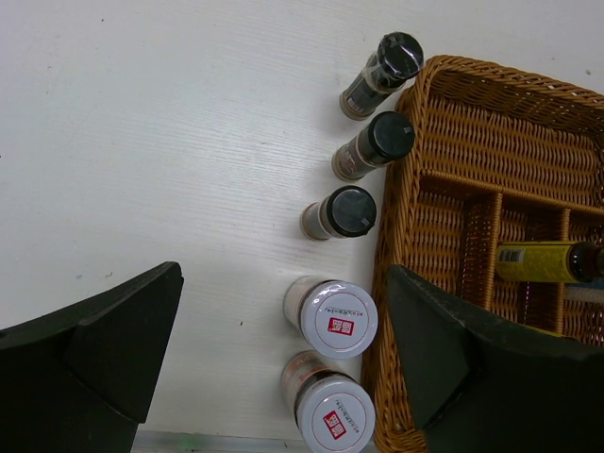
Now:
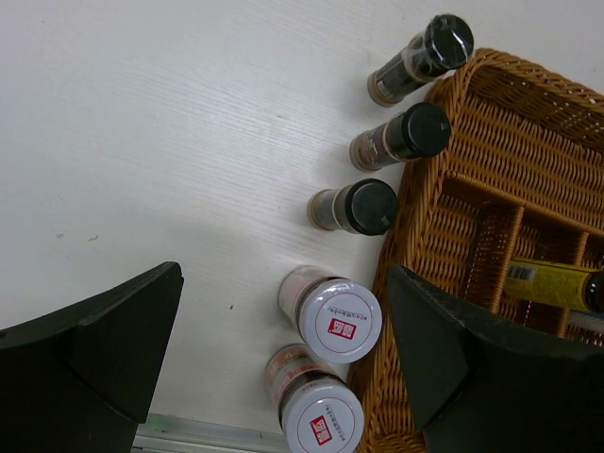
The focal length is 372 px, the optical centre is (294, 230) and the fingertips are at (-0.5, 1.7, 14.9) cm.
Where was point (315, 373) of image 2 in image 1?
[324, 373]
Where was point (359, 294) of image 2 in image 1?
[352, 293]
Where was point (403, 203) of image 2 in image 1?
[388, 206]
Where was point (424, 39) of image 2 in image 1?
[377, 56]
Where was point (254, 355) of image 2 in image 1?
[268, 366]
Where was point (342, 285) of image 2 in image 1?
[334, 286]
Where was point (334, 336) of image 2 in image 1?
[335, 334]
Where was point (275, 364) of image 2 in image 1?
[288, 372]
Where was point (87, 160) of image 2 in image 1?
[95, 206]
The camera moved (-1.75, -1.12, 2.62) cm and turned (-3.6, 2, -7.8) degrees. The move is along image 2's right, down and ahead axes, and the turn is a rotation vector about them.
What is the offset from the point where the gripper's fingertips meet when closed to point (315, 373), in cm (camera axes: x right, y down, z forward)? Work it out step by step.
Match in image 1: (324, 373)
Lens distortion: small
Without the rotation = (324, 373) rotated by (3.6, -2, 7.8) degrees = (293, 348)
Shift in y = 348 - 373 = -25 px
Pixels from centre = 348 - 230 = 118 px
Depth = (focal length * move down - pixels from centre * move ahead) / shift = (372 * (-1.12) - 118 * 2.62) / (-25) = (-416.64 - 309.16) / (-25) = -725.8 / (-25) = 29.0 cm
Right of the camera = (x - centre x) * depth / focal length = (315 - 294) * 29.0 / 372 = 1.6 cm
Down from the camera = (y - centre y) * depth / focal length = (373 - 230) * 29.0 / 372 = 11.1 cm
From the fingertips = (right, down, depth) - fingertips = (1.6, 11.1, 29.0) - (-0.5, 1.7, 14.9) = (2.1, 9.4, 14.1) cm
If I closed now, would that point be between the fingertips? no
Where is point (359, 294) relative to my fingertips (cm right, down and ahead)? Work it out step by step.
Match in image 1: (352, 293)
Lens distortion: small
Without the rotation = (352, 293) rotated by (3.6, -2, 7.8) degrees = (331, 275)
Shift in x = 331 - 359 = -28 px
Pixels from centre = 331 - 294 = 37 px
Depth = (focal length * move right - pixels from centre * move ahead) / shift = (372 * (-1.75) - 37 * 2.62) / (-28) = (-651 - 96.94) / (-28) = -747.94 / (-28) = 26.7 cm
Right of the camera = (x - centre x) * depth / focal length = (359 - 294) * 26.7 / 372 = 4.7 cm
Down from the camera = (y - centre y) * depth / focal length = (294 - 230) * 26.7 / 372 = 4.6 cm
From the fingertips = (right, down, depth) - fingertips = (4.7, 4.6, 26.7) - (-0.5, 1.7, 14.9) = (5.2, 2.9, 11.8) cm
If I closed now, would that point be between the fingertips? no
